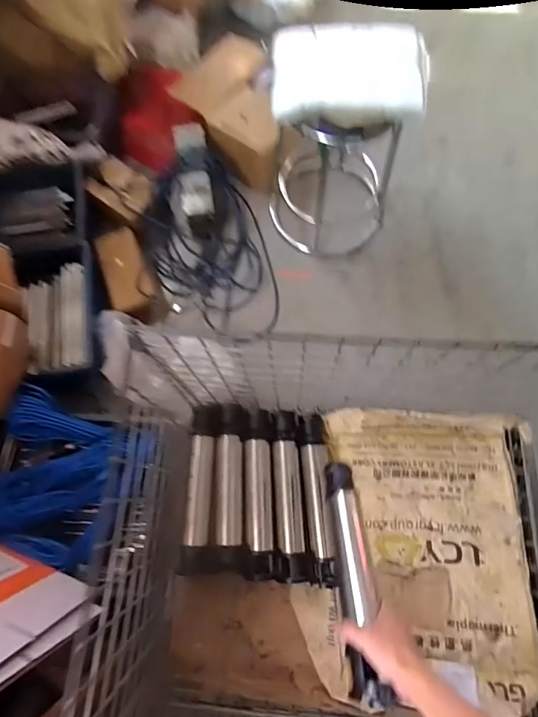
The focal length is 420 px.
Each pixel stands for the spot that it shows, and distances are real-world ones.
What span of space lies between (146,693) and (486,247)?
150.7cm

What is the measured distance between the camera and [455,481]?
3.194 feet

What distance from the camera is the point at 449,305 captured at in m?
1.30

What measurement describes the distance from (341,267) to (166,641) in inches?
44.20

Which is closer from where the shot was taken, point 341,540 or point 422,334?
point 341,540

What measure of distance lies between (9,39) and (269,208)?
1255 mm

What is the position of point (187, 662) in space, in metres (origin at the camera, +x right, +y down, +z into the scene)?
(-0.170, 0.630, 0.865)

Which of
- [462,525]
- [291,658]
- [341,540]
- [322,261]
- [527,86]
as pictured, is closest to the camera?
[341,540]

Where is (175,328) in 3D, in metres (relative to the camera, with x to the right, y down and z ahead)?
(-0.302, -0.097, 1.341)

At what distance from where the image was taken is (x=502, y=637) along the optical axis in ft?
2.86

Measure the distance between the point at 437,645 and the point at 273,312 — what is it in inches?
36.39

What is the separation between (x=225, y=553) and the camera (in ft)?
2.96

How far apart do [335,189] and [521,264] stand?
2.089 feet

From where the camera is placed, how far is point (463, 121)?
1.61 metres

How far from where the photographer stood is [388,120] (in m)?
0.92

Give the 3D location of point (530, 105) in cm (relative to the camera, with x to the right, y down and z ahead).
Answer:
(103.5, -100.2, 165.3)

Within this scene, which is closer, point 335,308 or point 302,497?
point 302,497

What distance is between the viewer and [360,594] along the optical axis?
0.64 metres

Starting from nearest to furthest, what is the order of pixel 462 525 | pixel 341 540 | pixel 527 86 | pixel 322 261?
pixel 341 540
pixel 462 525
pixel 322 261
pixel 527 86

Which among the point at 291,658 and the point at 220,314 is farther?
the point at 220,314

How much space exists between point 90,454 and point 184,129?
3.423ft

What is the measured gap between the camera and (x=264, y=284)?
131.8 cm

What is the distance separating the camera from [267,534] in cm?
90.8
